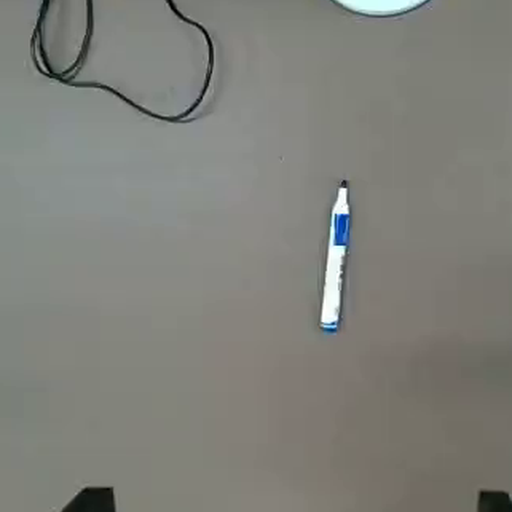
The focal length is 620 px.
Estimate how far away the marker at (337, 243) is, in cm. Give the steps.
Physical size: about 13.8 cm
Edges: (328, 332), (345, 180)
Apparent size = sqrt((345 - 328)^2 + (332 - 180)^2) = 153 px
Distance from the camera = focal length * physical size / apparent size = 620 * 13.8 / 153 = 55.9 cm
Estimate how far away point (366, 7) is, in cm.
53.2
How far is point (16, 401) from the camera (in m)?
0.60
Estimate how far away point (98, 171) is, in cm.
56.7
